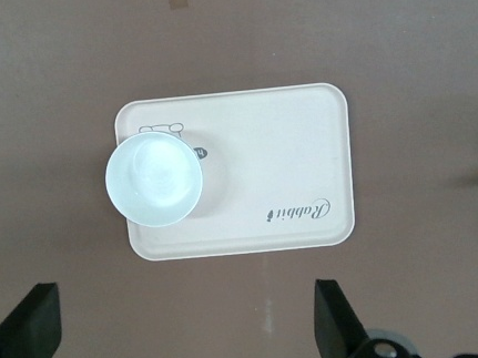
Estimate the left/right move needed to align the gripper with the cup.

My estimate is 7.1 cm left.

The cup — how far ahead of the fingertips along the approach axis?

About 39.9 cm.

